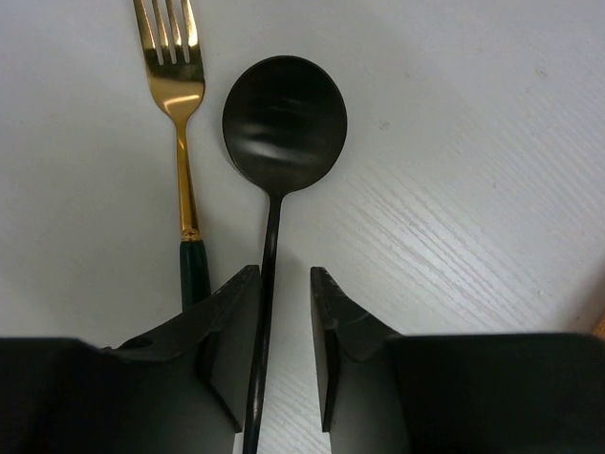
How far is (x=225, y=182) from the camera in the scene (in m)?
0.162

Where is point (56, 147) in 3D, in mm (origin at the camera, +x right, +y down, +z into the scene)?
(-104, -33, 158)

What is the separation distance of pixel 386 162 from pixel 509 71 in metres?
0.070

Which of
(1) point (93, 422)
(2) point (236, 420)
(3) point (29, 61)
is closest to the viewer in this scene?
(1) point (93, 422)

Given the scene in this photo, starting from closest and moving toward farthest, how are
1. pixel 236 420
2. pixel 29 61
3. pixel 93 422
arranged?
pixel 93 422 < pixel 236 420 < pixel 29 61

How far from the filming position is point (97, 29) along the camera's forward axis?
6.17 inches

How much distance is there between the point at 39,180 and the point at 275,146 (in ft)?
0.336

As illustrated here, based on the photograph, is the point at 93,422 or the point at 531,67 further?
the point at 531,67

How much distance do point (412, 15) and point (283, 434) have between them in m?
0.196

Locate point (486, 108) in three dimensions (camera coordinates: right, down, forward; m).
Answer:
(0.083, -0.053, 0.168)

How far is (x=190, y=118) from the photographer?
160 mm

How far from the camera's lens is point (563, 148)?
6.73 inches

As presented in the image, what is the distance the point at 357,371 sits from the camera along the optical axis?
0.044 m

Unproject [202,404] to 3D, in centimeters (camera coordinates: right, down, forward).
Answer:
(-1.7, 3.0, 6.2)

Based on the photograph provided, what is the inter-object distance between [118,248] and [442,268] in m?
0.144

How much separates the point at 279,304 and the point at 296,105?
8.4cm

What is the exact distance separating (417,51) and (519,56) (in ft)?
0.156

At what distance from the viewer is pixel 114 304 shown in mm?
161

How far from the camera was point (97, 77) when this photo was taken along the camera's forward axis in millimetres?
158

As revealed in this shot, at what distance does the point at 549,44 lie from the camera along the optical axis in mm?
169

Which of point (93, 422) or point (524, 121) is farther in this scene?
point (524, 121)

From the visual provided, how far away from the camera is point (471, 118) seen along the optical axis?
168mm
